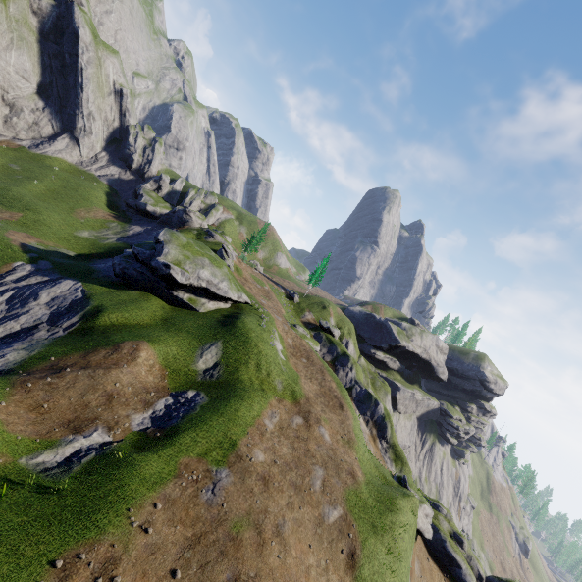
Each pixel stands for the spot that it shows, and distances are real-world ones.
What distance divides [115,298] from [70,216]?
29597 mm

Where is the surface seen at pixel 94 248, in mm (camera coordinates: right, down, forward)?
(-29562, -6390, 48074)

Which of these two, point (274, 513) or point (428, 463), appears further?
point (428, 463)

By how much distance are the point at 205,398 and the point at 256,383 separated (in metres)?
5.35

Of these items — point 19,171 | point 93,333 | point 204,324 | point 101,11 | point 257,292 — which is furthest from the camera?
point 101,11

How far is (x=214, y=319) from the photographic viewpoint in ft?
114

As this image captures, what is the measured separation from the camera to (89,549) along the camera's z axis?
13.0 meters

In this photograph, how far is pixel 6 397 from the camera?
1874 cm

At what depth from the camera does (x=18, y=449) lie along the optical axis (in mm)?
16383

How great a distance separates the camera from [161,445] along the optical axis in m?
19.3

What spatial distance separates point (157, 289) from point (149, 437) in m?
20.1

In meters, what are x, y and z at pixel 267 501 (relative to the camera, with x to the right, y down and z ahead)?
(-1.38, 12.47, 18.76)

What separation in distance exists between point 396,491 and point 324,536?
999 centimetres

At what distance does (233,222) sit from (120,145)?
101 feet

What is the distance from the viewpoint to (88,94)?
2611 inches

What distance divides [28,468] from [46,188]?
55320 mm

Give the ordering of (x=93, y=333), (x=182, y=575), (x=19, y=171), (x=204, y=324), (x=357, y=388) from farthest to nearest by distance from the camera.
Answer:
1. (x=19, y=171)
2. (x=357, y=388)
3. (x=204, y=324)
4. (x=93, y=333)
5. (x=182, y=575)

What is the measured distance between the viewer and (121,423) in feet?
67.3

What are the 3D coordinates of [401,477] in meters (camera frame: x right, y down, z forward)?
(10.99, 18.43, 30.90)

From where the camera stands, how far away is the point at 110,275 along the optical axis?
124 ft

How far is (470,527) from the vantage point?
7371 centimetres

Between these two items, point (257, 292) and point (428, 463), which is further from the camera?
point (428, 463)

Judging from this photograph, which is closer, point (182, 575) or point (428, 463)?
point (182, 575)
